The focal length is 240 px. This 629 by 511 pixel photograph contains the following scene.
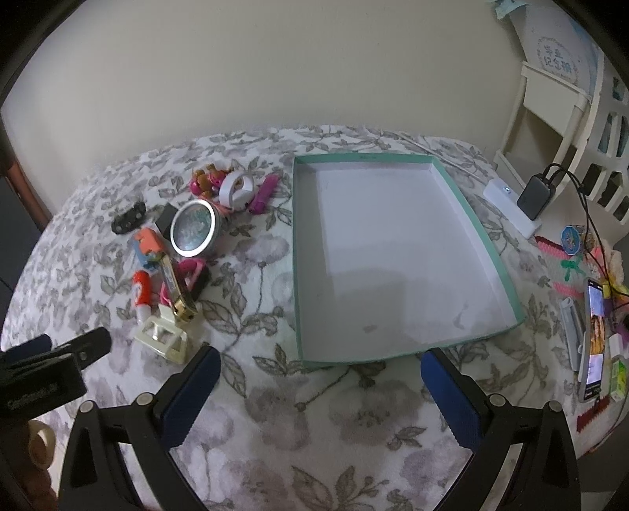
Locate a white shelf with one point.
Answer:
(558, 118)

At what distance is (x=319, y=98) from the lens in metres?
0.420

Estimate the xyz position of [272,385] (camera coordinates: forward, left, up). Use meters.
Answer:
(0.195, 0.041, -0.095)

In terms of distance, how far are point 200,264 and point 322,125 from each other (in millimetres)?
419

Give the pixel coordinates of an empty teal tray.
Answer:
[298,252]

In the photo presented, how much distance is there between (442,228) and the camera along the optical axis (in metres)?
0.282

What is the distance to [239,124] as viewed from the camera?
1.550 feet

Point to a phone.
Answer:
(594,338)

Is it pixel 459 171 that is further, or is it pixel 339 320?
pixel 459 171

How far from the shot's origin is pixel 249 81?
38.9 centimetres

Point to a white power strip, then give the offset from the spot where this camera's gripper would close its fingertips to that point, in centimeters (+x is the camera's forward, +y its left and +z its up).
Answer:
[511, 210], offset (15.9, -31.1, 14.4)

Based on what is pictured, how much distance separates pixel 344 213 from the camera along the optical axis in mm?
299

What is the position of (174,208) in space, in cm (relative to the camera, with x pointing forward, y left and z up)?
(27.8, 19.6, 9.3)

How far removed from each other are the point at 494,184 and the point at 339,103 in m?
0.355

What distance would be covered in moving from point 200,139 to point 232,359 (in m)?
0.534

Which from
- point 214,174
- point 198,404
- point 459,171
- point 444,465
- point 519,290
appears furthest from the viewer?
point 459,171

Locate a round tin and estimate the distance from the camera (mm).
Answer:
(195,229), 253 mm

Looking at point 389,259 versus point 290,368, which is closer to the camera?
point 290,368

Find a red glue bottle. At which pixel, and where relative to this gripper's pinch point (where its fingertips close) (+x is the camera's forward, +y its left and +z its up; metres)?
(142, 293), offset (0.099, 0.207, 0.017)

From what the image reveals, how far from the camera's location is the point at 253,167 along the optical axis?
0.373 metres

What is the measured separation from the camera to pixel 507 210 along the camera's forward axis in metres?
0.296

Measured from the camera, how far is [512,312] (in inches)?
7.89

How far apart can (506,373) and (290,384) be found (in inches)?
8.73
